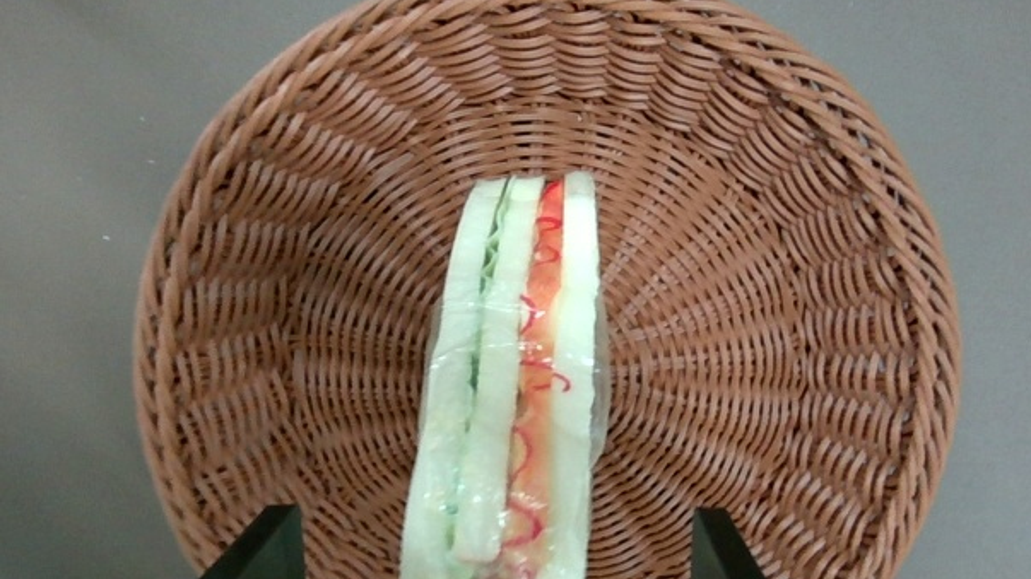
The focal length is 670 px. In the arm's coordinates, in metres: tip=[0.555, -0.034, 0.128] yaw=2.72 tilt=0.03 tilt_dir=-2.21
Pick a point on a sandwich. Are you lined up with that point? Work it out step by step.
Sandwich: at (512, 419)
Where the gripper would land: (505, 500)
Error right in the image ≈ 0.001 m
Error up in the image ≈ 0.017 m
Image right, in the arm's axes = (cos(yaw), sin(yaw)) = (cos(2.72), sin(2.72)) = (-0.912, 0.409)
Image up, in the arm's axes = (-sin(yaw), cos(yaw)) = (-0.409, -0.912)
Move = error right · image right + error up · image up = 0.001 · (-0.912, 0.409) + 0.017 · (-0.409, -0.912) = (-0.008, -0.015) m
Goal = tip + move = (0.555, -0.034) + (-0.008, -0.015) = (0.547, -0.049) m
Distance to move = √((-0.008)² + (-0.015)²) = 0.017 m
Lined up (within 0.02 m)? 0.017 < 0.02, so yes
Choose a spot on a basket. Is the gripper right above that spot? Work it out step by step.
Basket: at (770, 280)
Where the gripper would land: (505, 500)
Error right in the image ≈ 0.103 m
Error up in the image ≈ 0.046 m
Image right, in the arm's axes = (cos(yaw), sin(yaw)) = (cos(2.72), sin(2.72)) = (-0.912, 0.409)
Image up, in the arm's axes = (-sin(yaw), cos(yaw)) = (-0.409, -0.912)
Move = error right · image right + error up · image up = 0.103 · (-0.912, 0.409) + 0.046 · (-0.409, -0.912) = (-0.113, 0.000) m
Goal = tip + move = (0.555, -0.034) + (-0.113, 0.000) = (0.442, -0.034) m
Distance to move = √((-0.113)² + 0.000²) = 0.113 m
Lined up (within 0.02 m)? 0.113 ≥ 0.02, so no
